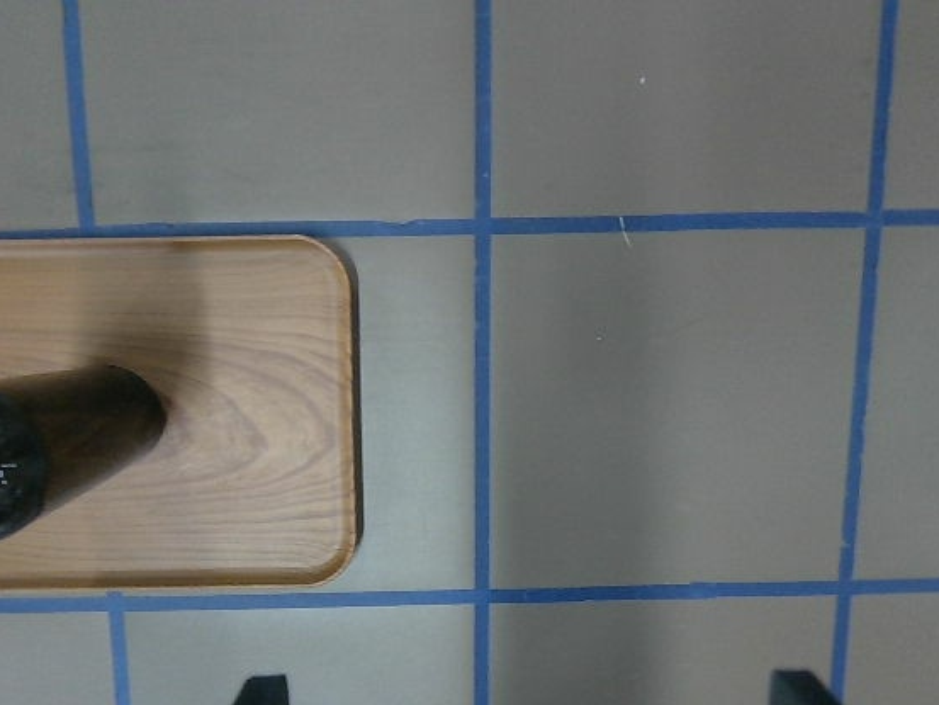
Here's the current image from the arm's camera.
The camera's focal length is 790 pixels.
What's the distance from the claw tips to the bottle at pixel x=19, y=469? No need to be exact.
about 11 in
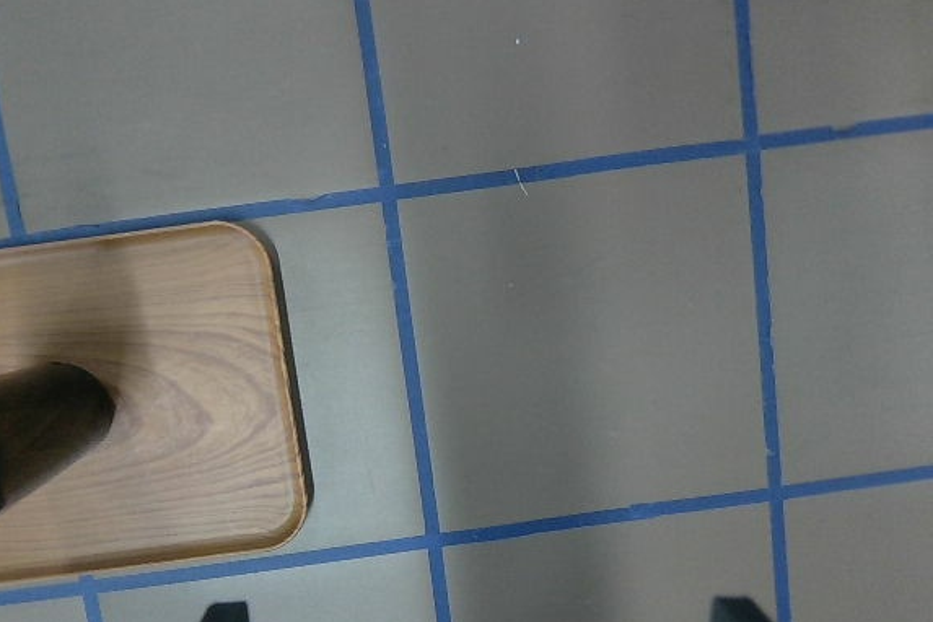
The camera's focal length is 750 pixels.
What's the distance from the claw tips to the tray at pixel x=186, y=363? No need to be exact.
about 15 in
